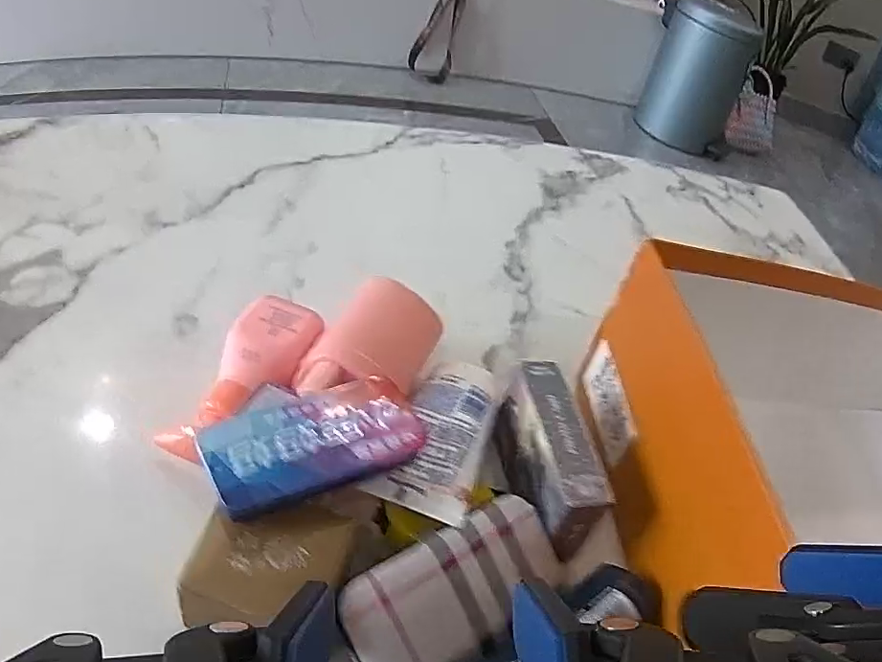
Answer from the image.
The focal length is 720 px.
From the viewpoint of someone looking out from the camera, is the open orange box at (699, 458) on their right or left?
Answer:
right
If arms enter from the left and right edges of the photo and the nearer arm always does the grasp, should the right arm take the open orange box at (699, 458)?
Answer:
yes
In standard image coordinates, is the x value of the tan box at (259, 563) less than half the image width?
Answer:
yes
